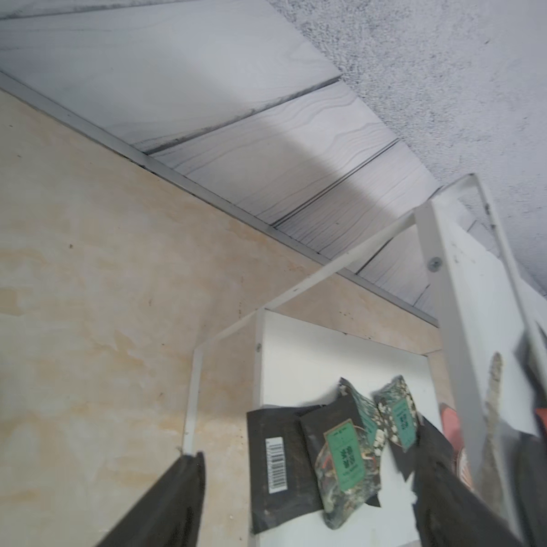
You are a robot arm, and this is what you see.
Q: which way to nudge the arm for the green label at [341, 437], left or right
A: right
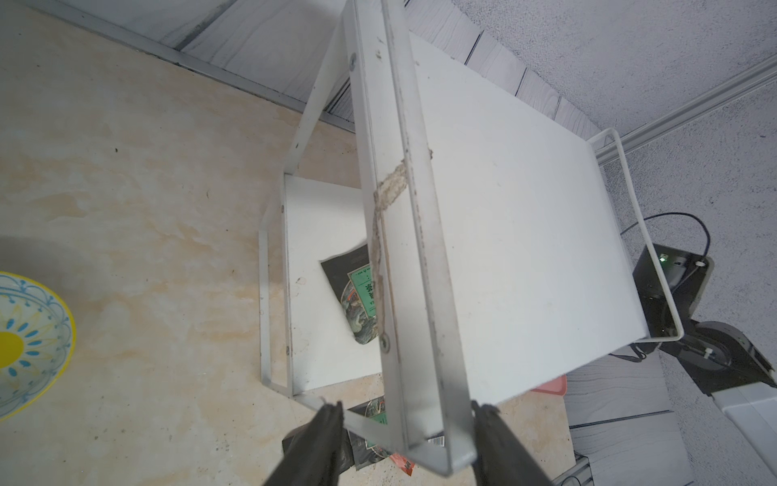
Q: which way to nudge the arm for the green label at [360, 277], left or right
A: left
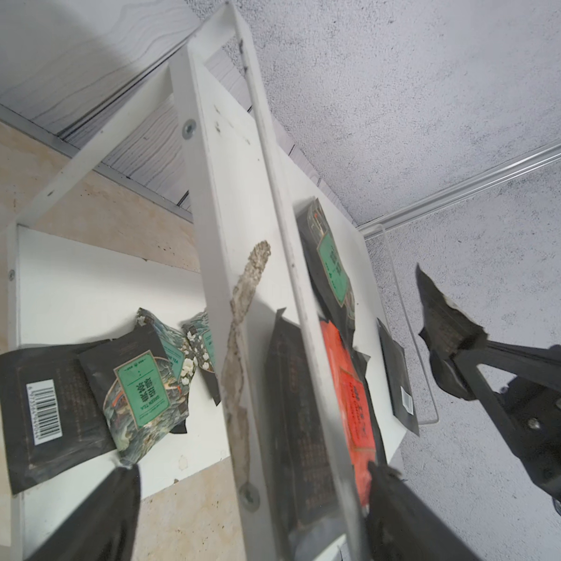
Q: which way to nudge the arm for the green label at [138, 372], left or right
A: left
